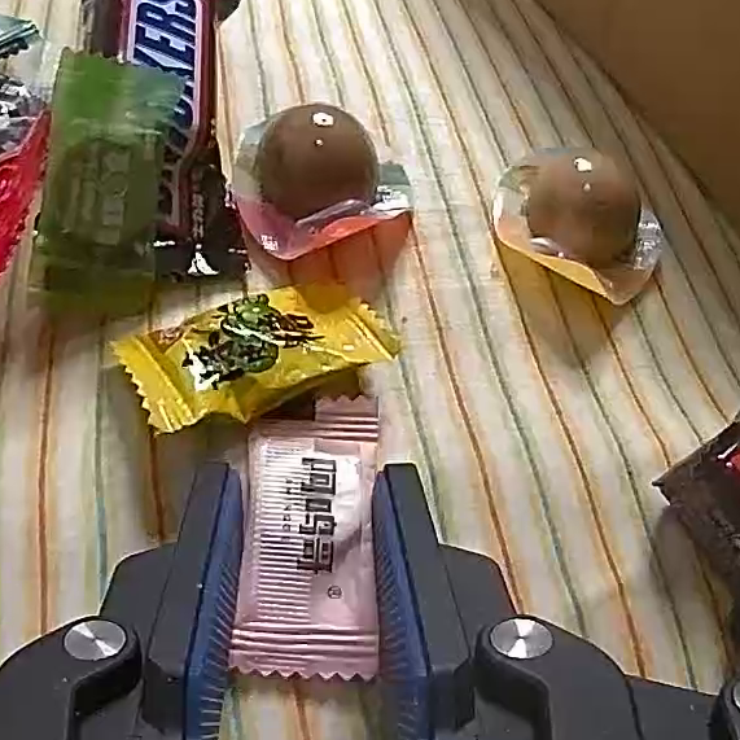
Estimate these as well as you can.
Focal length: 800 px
If a tool sweeps the green packet @ (110,114) rightward in the camera image, does the green packet @ (110,114) get closer to the yellow packet @ (246,354)?
Options: no | yes
yes
If only the left half of the picture were kept, would the yellow packet @ (246,354) be cropped out?
Options: yes | no
no
